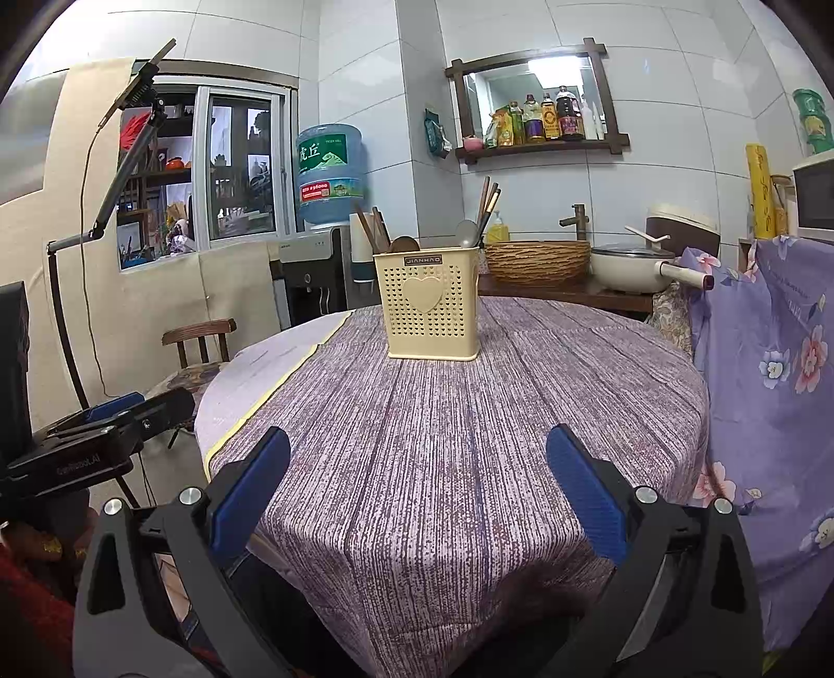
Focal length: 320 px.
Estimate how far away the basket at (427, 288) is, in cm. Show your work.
Real size ≈ 13.3 cm
Opposite edges: (382, 304), (476, 303)
Size in pixels = √((476 - 382)² + (304 - 303)²) = 94 px
Distance from the camera = focal length × real size / size in pixels = 320 × 13.3 / 94 = 45.3 cm
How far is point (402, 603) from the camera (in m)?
0.154
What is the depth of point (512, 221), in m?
1.299
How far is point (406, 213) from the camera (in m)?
1.127
